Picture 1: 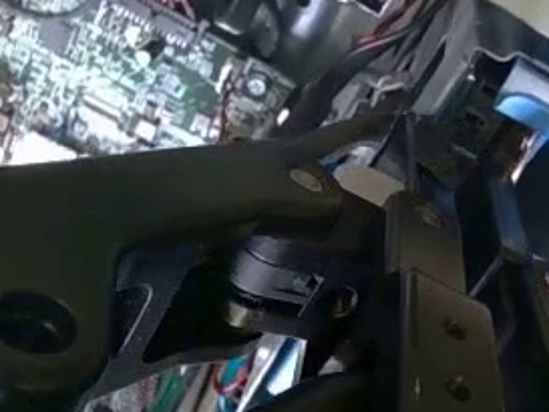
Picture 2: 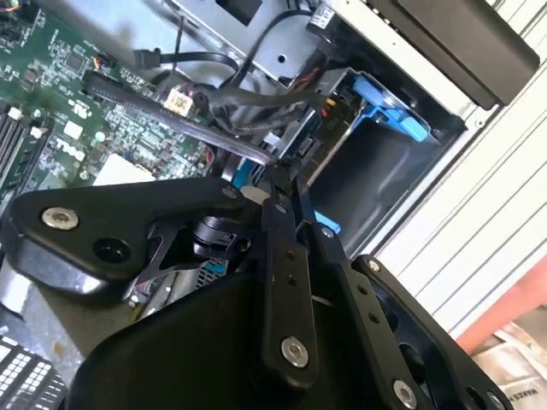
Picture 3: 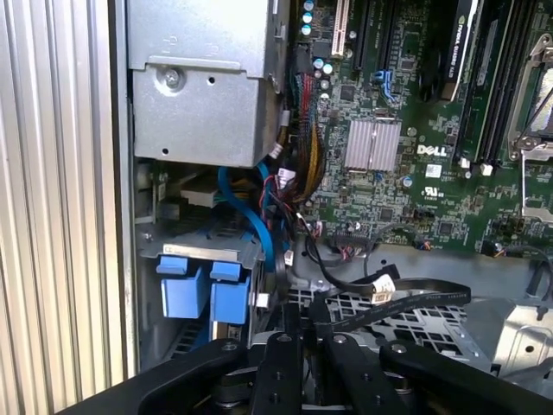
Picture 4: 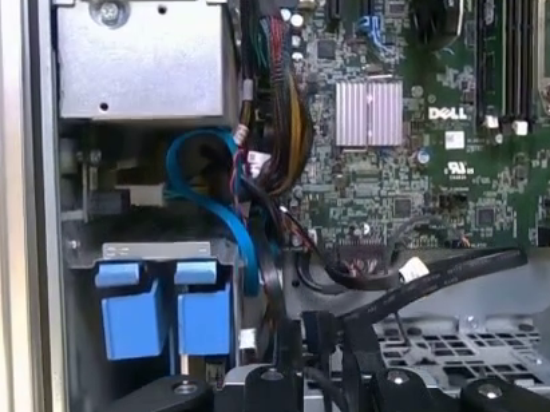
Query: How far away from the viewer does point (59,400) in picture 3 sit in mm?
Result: 430
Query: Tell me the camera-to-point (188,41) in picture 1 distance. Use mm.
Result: 293
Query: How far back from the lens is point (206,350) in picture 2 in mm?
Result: 64
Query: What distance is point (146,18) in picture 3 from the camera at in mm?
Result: 157
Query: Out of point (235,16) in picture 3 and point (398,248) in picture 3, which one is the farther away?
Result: point (398,248) in picture 3
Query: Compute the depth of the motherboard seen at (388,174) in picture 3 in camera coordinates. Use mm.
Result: 311
